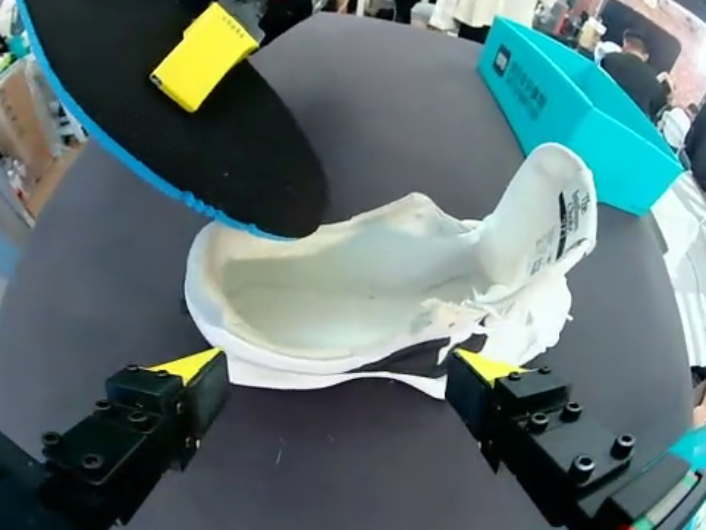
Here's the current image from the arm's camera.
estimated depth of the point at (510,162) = 0.37 meters
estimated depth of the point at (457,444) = 0.20 meters
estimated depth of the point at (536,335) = 0.20 meters
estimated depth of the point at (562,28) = 2.84 meters
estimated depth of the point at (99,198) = 0.25 meters
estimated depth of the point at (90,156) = 0.28 meters
